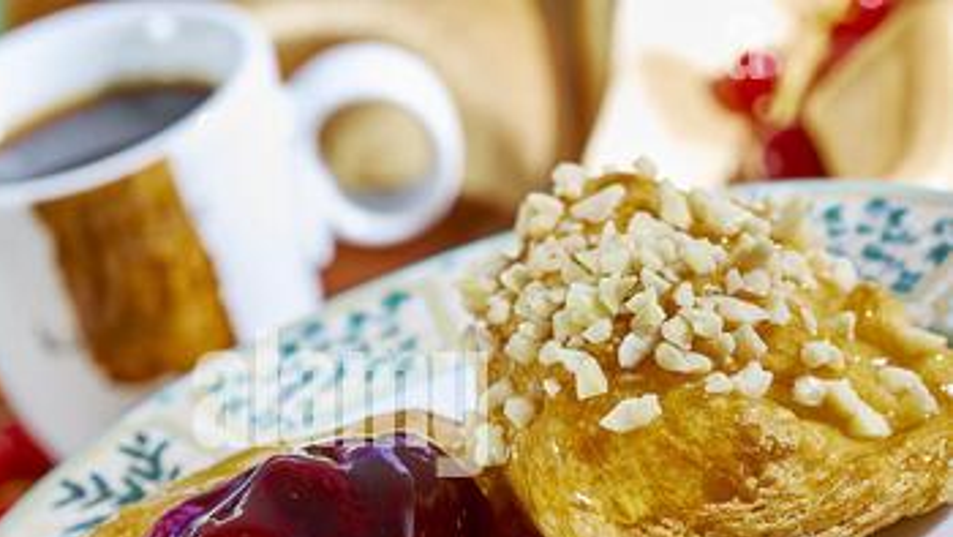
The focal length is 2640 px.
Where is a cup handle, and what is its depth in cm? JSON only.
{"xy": [379, 88], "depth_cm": 44.7}
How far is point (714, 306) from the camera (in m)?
0.292
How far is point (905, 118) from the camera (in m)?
0.398
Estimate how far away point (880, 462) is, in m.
0.285
